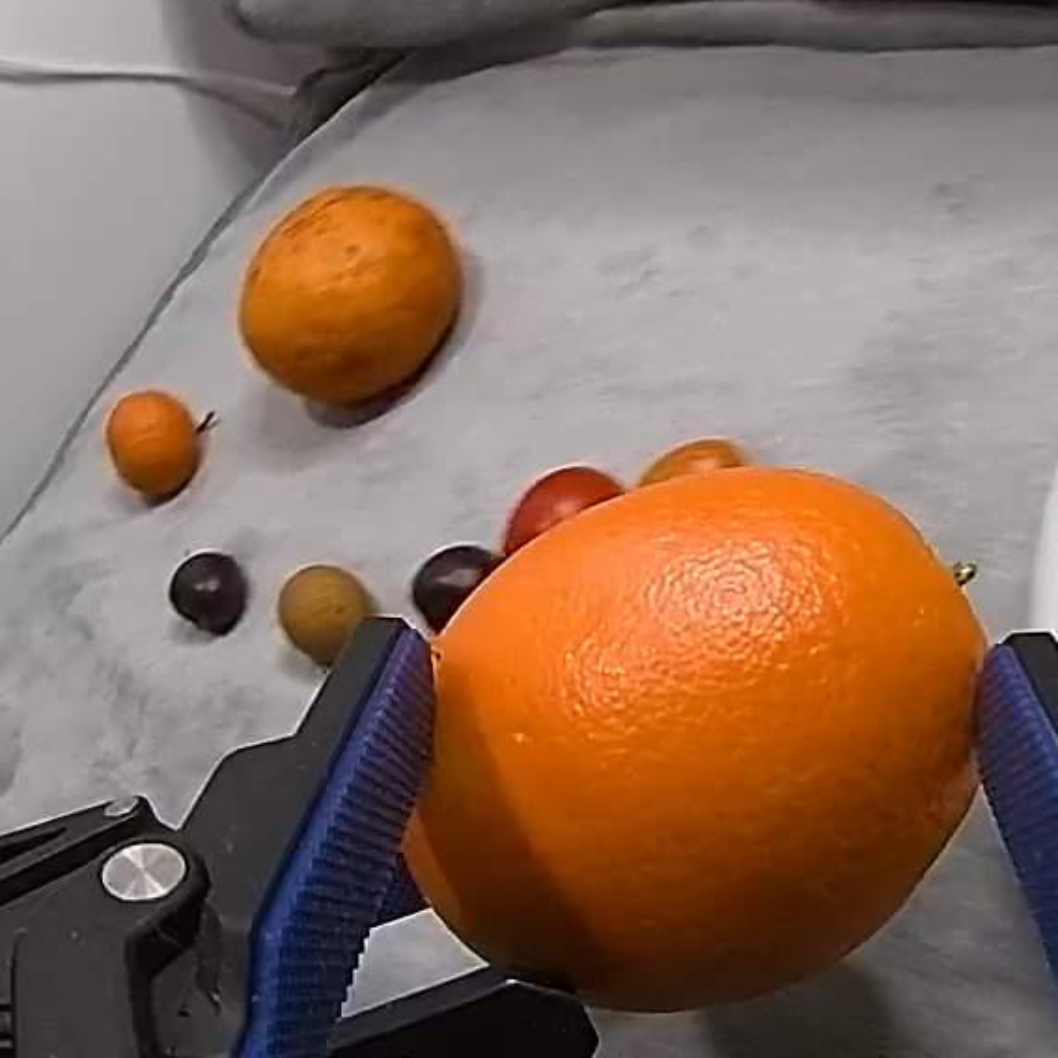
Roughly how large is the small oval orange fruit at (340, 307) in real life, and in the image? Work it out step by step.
Real span ≈ 6.9 cm
Edges: (287, 387), (413, 199)
Span in pixels = √((413 − 287)² + (387 − 199)²) = 226 px
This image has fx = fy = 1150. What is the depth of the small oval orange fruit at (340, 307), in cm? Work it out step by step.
Depth = focal length × real span / span in pixels = 1150 × 6.9 / 226 = 35.1 cm
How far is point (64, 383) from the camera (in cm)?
45.7
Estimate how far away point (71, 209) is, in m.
0.452
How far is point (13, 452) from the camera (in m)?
0.439
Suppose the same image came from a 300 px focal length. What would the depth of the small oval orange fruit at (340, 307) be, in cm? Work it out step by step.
Depth = focal length × real span / span in pixels = 300 × 6.9 / 226 = 9.2 cm
